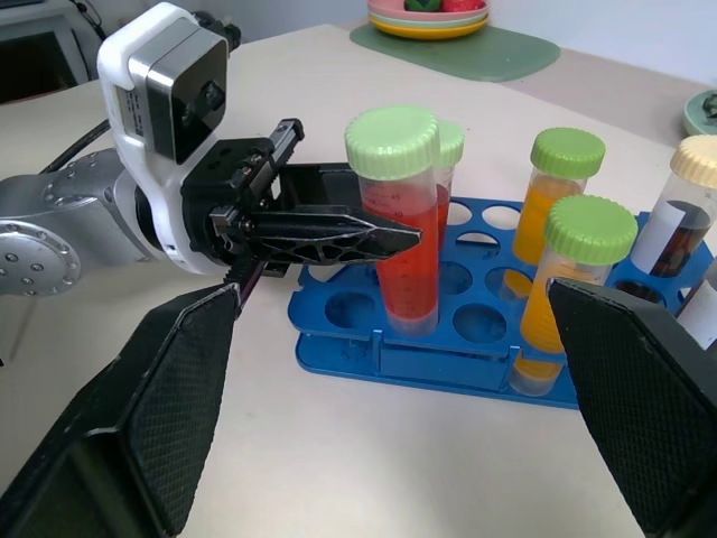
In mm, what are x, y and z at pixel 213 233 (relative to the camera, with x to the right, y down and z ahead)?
(-60, -14, 190)

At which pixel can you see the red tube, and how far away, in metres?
[411,277], 0.192 metres

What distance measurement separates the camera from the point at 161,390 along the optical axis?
0.064 metres

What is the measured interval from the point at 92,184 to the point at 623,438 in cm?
22.4

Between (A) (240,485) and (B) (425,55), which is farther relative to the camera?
(B) (425,55)

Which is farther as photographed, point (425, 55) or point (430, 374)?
point (425, 55)

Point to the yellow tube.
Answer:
[560, 269]

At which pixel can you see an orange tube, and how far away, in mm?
(549, 186), 231 mm

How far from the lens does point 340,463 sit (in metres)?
0.223

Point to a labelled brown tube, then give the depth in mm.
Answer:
(686, 213), 226 mm

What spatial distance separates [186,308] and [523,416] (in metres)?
0.209

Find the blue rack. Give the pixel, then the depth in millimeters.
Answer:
(472, 337), 227 millimeters

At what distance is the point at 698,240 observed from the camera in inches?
9.18

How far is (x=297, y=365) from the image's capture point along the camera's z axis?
267 millimetres

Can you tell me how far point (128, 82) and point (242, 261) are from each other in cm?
7.7

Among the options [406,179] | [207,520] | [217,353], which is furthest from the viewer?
[207,520]

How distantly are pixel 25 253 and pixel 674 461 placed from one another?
25.9cm

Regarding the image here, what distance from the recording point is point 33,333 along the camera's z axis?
0.292 m

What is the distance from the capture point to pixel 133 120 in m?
0.154

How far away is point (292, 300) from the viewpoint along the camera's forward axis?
245 millimetres

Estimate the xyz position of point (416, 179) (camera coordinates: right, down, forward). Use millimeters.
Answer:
(22, -30, 155)

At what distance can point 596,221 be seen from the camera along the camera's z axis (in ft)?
0.577
